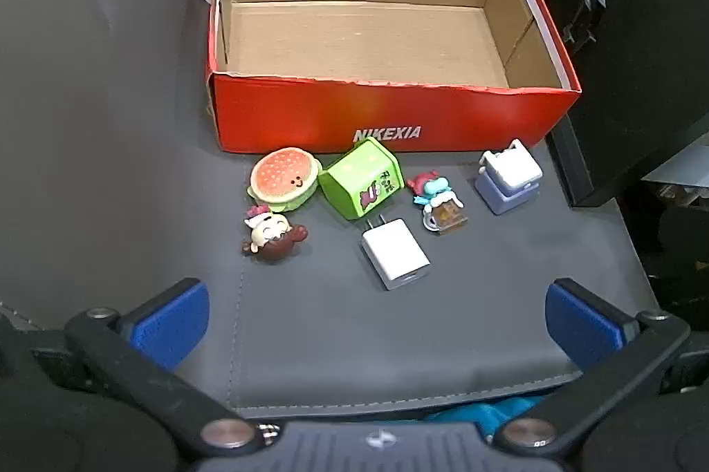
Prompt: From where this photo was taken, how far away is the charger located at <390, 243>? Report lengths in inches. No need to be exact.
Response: 16 in

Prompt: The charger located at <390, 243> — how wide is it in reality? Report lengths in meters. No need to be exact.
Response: 0.04 m

